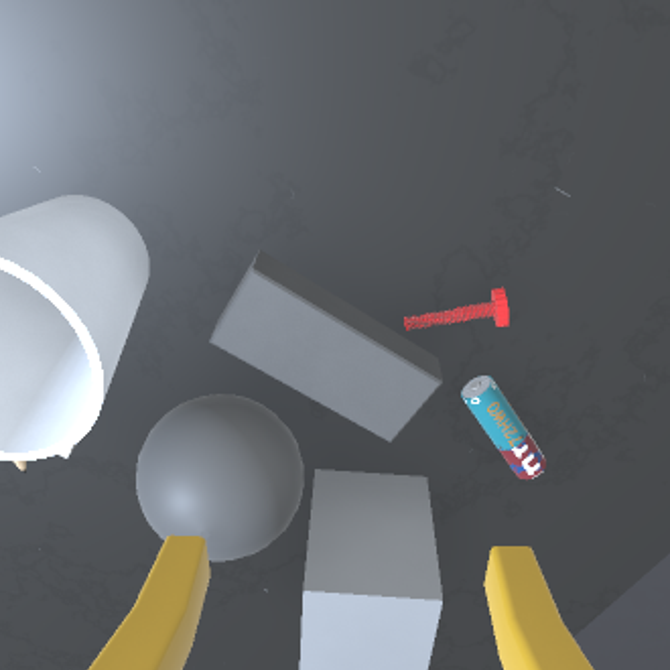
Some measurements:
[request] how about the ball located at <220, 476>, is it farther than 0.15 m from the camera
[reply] yes
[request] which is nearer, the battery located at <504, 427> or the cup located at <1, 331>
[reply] The cup is closer to the camera.
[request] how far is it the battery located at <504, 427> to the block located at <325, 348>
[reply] Straight line: 8.3 cm.
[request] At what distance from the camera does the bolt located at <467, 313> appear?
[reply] Somewhere near 25.0 cm.
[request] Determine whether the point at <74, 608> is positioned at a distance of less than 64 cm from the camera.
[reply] yes
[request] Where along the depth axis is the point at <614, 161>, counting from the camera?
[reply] It's 23.5 cm away.
